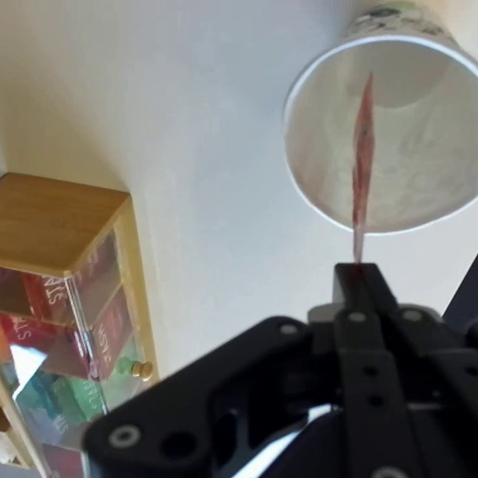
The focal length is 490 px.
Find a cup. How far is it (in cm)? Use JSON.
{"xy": [439, 147], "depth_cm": 24.2}
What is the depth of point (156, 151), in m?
0.360
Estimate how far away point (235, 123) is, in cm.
33.1
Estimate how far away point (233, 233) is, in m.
0.391
